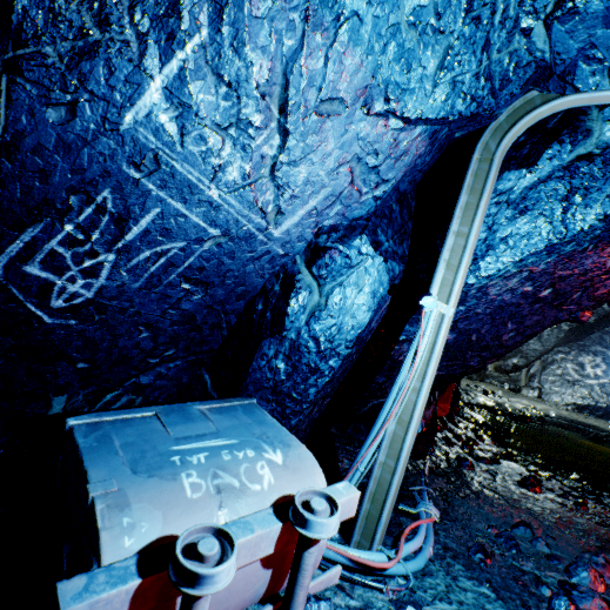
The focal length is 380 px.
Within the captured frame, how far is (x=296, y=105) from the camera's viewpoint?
221 cm

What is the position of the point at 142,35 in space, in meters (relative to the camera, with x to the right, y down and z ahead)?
(-0.77, -1.28, 1.74)

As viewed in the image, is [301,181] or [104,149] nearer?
[104,149]

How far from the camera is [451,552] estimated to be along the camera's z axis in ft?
10.5

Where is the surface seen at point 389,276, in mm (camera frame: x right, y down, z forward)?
(732, -253, 3180)

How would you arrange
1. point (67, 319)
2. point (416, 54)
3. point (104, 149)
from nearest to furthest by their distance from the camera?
1. point (104, 149)
2. point (416, 54)
3. point (67, 319)

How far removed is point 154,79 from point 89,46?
0.29 m

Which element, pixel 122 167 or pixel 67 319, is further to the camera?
pixel 67 319

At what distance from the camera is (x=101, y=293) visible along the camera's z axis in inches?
103

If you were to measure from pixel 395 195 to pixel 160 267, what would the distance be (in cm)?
193

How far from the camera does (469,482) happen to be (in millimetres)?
4974

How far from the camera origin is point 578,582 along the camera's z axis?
3198 mm

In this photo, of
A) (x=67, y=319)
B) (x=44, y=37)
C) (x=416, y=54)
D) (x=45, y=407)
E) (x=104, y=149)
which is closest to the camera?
(x=44, y=37)

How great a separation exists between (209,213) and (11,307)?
1.33m

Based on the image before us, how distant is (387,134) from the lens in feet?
8.44

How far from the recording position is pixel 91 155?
2.02 metres

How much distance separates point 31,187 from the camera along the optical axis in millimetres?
2024

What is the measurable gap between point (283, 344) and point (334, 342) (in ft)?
1.38

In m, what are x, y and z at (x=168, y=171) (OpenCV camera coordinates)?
(-0.80, -0.80, 2.22)

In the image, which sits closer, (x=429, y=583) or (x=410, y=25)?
(x=410, y=25)

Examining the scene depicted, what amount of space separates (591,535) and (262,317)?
4.42 m

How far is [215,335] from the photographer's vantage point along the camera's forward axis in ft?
10.9

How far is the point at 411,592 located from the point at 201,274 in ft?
8.64
